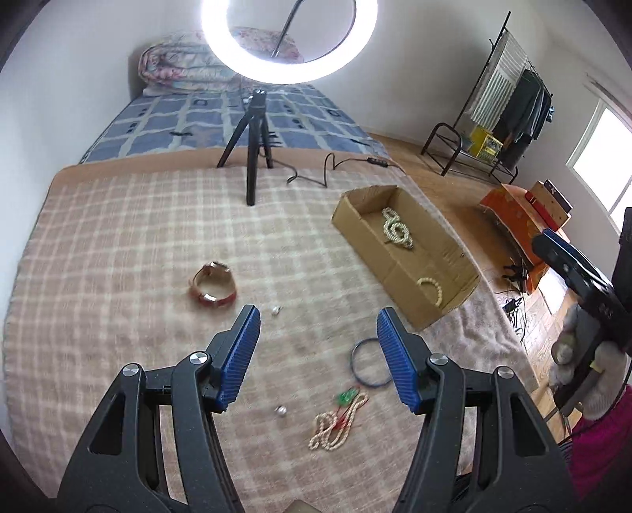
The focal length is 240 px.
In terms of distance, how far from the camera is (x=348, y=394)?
0.256 meters

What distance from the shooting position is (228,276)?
30.6 cm

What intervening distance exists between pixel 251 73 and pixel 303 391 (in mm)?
442

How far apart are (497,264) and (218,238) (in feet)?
4.872

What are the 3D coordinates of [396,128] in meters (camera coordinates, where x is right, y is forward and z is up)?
(0.710, 1.893, 1.076)

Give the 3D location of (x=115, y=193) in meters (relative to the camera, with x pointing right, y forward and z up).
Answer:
(-0.386, 0.338, 0.106)

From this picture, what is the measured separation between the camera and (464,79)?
153.7 centimetres

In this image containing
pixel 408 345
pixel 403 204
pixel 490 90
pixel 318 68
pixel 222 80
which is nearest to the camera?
pixel 408 345

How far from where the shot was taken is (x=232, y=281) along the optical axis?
29.7 cm

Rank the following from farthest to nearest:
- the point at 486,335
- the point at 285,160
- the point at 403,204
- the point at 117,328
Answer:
the point at 285,160
the point at 403,204
the point at 486,335
the point at 117,328

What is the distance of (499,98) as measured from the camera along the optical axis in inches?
52.79

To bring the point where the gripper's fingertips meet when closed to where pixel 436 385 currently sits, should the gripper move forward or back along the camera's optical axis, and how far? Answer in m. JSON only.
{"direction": "back", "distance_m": 0.067}

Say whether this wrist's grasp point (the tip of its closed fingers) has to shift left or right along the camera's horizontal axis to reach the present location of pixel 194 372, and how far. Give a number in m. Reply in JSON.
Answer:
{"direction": "left", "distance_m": 0.039}

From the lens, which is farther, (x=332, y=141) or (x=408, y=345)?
(x=332, y=141)

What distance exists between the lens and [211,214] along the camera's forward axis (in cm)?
38.1

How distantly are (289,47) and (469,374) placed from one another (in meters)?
1.162

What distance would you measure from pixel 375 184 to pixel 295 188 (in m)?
0.217

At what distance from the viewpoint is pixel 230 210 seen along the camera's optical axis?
39.8 centimetres

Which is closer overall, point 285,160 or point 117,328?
point 117,328

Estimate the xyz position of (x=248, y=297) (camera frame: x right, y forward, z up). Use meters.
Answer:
(-0.089, 0.306, -0.063)

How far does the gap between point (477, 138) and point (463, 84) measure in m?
0.558

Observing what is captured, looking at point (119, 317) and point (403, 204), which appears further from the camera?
point (403, 204)

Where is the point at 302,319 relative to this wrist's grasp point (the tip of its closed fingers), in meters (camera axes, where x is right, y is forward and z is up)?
(-0.018, 0.176, -0.057)

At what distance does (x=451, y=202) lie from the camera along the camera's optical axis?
1469 mm

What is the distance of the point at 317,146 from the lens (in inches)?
26.90

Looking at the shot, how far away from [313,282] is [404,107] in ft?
6.598

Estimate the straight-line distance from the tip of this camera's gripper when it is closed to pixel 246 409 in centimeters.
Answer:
18.1
